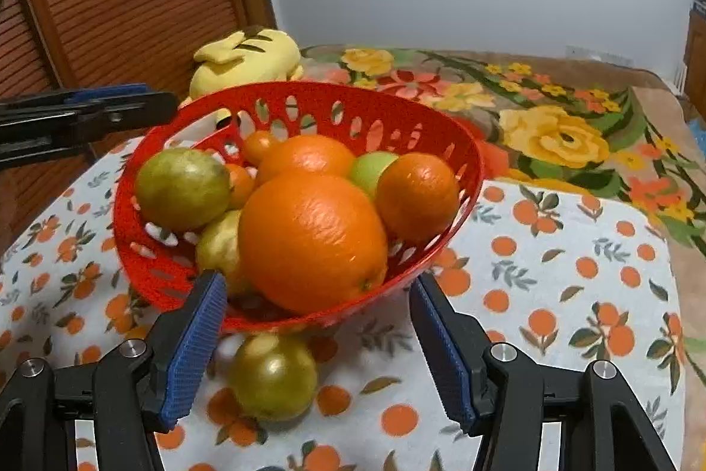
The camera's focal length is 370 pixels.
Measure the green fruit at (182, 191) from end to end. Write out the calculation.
Physical size ≈ 5.6 cm
Edge pixels: (176, 147), (189, 232)
Apparent size = √((189 - 176)² + (232 - 147)²) = 86 px
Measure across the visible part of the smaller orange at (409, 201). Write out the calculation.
Physical size ≈ 4.3 cm
Edge pixels: (380, 216), (455, 178)
Apparent size = √((455 - 380)² + (216 - 178)²) = 84 px
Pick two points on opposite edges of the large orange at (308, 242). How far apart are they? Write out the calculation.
Physical size ≈ 7.8 cm
Edge pixels: (237, 242), (387, 242)
Apparent size = 387 - 237 = 150 px
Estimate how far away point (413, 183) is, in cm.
17.3
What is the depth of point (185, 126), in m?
0.30
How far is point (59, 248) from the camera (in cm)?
34.2
